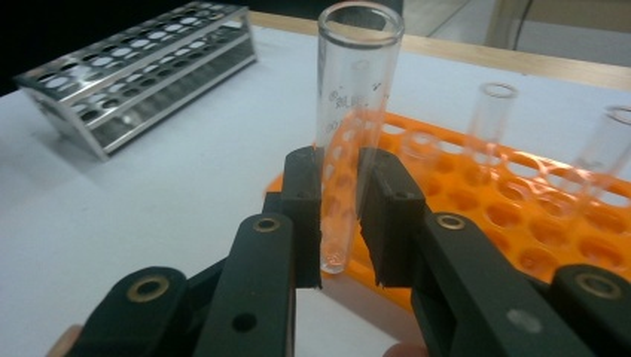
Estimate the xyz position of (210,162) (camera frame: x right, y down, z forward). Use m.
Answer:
(-0.101, -0.015, 0.313)

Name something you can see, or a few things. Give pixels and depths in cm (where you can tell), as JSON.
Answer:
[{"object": "clear glass test tube", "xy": [350, 112]}, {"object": "orange tube rack", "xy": [523, 216], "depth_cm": 17.6}]

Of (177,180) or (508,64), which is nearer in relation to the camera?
(177,180)

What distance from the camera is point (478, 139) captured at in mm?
164

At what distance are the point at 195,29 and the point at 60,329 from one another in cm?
31.5

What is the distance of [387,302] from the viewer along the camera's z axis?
7.91 inches

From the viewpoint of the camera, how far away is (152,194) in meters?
0.290

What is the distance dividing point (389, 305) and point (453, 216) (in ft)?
0.459

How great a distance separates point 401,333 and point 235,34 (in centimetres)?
38.7

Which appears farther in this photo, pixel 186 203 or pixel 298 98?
pixel 298 98

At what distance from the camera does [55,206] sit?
0.293m

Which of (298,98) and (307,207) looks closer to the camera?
(307,207)

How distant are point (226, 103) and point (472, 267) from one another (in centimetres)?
37.0

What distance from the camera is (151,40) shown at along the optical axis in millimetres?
358

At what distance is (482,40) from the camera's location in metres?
1.956

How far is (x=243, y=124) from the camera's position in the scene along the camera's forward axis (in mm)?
353

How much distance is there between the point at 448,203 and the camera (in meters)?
0.189

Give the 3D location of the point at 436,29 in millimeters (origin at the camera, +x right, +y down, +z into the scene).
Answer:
(813, -996, 2146)
